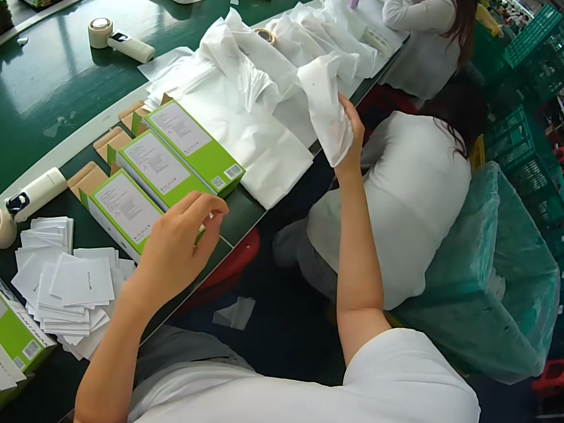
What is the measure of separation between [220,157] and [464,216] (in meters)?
0.744

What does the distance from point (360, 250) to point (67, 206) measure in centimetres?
45.4

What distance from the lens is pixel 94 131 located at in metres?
0.422

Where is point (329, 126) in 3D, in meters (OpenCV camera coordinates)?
(0.077, -0.131, 0.455)

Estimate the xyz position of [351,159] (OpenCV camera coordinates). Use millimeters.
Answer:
(107, -78, 447)

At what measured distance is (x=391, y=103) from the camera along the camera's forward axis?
1.287m

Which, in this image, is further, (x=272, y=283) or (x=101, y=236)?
(x=272, y=283)

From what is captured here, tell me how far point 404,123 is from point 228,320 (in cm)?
92.1

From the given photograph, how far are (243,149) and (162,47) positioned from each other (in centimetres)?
33.2

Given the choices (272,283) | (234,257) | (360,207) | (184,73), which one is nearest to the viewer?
(360,207)

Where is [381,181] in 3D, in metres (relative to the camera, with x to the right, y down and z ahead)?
(0.230, -0.066, 0.656)

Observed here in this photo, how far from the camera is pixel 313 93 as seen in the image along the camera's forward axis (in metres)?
0.480

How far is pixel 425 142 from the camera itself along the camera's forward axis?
68.4 cm

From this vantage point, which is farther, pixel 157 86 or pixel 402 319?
pixel 402 319

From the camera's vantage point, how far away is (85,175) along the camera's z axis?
1.286 feet

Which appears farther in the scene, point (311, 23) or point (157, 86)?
point (311, 23)

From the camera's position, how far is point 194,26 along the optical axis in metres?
0.618

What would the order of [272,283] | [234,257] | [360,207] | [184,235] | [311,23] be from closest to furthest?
[184,235] < [360,207] < [311,23] < [234,257] < [272,283]

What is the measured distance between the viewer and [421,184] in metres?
0.619

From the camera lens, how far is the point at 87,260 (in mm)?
344

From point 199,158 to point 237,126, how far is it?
0.129 metres

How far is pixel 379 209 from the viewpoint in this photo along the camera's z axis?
2.044 feet

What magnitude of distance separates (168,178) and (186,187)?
2.8 cm
